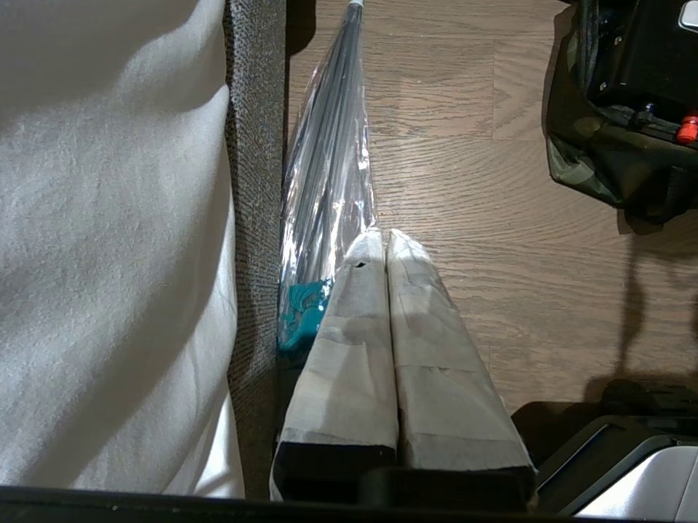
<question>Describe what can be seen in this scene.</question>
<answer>The camera looks down at a floor beside something draped in cloth, with two wrapped gripper fingers reaching in from the bottom. A long item in clear plastic lies next to the fingers. A dark bag sits at the upper right, and a black and silver object is partly visible at the lower right.</answer>
<question>depth of the spot located at (251, 217)
(in m)</question>
<answer>0.333 m</answer>
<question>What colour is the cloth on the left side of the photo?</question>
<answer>The cloth on the left is white.</answer>
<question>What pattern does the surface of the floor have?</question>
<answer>Wood grain</answer>
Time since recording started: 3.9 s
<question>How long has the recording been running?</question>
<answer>The recording has been running for 3.9 seconds.</answer>
<question>how far is the spot located at (251, 217) from point (41, 126) in real life
(in m)</question>
<answer>0.218 m</answer>
<question>Point (458, 137) is how far from the camera? (in m)</question>
<answer>0.608 m</answer>
